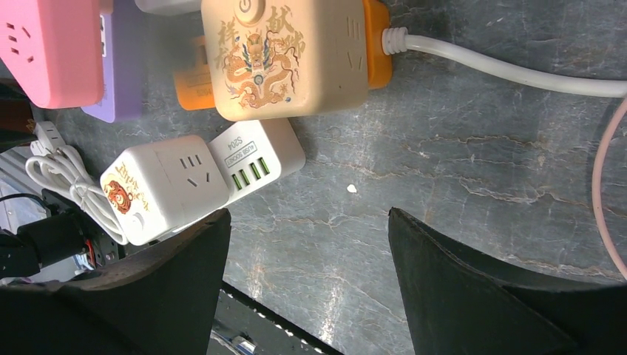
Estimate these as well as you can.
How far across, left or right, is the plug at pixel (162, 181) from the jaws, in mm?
92 mm left

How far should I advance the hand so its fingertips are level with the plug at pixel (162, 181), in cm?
About 4 cm

